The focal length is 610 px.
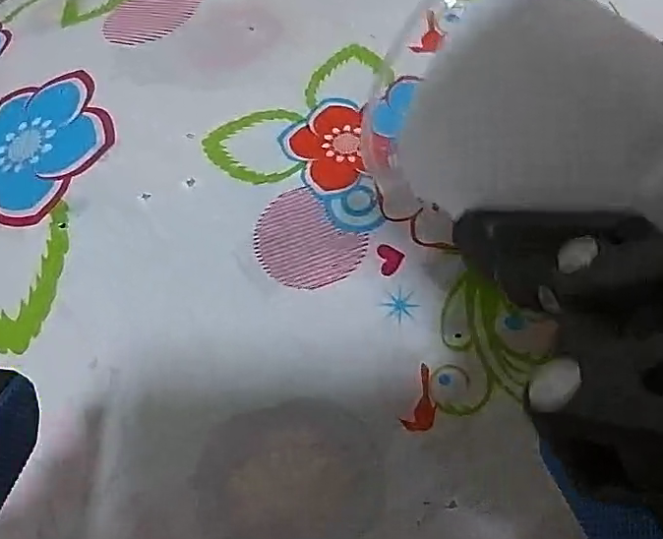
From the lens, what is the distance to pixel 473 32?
4.37 inches

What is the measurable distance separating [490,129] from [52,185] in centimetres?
17.2

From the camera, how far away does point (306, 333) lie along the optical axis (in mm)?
165

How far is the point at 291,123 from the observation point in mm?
211

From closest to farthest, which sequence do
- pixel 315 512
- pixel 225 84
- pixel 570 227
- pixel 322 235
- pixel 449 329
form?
pixel 570 227 → pixel 315 512 → pixel 449 329 → pixel 322 235 → pixel 225 84

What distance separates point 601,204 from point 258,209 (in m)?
0.112

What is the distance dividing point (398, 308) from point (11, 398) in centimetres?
10.1

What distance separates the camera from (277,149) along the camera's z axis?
0.205 metres

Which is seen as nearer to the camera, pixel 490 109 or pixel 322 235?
pixel 490 109

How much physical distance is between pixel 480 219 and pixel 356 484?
0.068m

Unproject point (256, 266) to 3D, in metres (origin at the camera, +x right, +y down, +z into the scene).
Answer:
(-0.022, -0.001, 0.180)

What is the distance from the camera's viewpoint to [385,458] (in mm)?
142

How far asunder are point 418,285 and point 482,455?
0.167 ft

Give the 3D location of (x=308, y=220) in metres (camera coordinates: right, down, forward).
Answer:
(-0.007, -0.015, 0.185)

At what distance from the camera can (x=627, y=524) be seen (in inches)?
3.03

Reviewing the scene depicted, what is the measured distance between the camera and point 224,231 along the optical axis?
189 mm

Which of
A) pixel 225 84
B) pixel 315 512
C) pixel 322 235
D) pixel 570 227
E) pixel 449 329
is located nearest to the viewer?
pixel 570 227

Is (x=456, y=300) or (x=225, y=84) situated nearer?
(x=456, y=300)

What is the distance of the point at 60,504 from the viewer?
146 mm

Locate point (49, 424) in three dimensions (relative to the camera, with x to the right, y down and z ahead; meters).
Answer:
(-0.081, 0.048, 0.161)

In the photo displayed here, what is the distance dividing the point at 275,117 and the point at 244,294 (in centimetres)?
7.4

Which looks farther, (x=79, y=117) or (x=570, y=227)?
(x=79, y=117)

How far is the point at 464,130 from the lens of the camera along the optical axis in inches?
4.76
